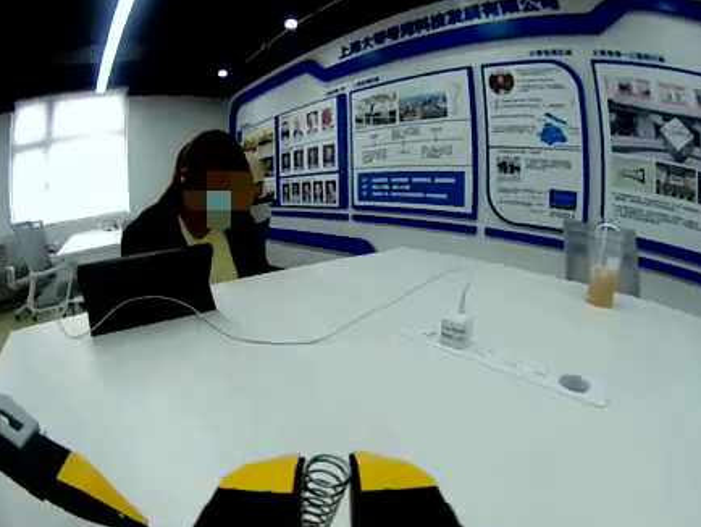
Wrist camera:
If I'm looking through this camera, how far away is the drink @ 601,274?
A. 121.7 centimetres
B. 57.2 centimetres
B
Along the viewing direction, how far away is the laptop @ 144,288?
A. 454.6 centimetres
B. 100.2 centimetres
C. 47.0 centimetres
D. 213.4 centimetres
C
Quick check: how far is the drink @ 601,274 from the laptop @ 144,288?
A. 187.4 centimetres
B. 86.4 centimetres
B
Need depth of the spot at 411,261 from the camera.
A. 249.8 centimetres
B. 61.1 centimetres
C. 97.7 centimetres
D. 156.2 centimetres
C
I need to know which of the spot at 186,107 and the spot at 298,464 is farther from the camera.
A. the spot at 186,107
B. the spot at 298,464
A
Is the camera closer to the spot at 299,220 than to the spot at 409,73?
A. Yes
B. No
B
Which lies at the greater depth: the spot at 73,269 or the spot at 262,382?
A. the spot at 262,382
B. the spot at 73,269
B
